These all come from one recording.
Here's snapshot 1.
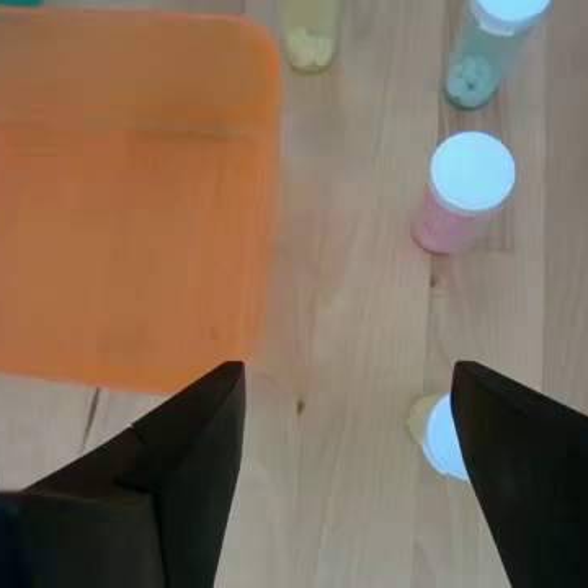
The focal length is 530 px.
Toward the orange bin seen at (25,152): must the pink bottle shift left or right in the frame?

left

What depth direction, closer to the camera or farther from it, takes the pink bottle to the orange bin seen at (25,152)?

farther

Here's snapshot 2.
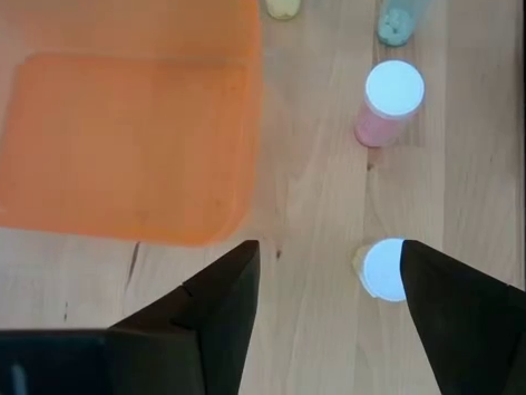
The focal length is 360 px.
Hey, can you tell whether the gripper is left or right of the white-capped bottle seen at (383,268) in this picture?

left

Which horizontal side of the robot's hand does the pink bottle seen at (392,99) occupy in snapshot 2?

right

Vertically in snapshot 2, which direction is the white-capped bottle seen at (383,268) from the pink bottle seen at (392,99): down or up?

down

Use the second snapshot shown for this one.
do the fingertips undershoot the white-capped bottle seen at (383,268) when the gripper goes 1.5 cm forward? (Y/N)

Y.

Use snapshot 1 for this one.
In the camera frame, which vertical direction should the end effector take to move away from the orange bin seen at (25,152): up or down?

down

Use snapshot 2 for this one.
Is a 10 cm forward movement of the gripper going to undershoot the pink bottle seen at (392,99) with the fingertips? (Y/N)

N.

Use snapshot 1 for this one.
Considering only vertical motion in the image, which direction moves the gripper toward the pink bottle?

up

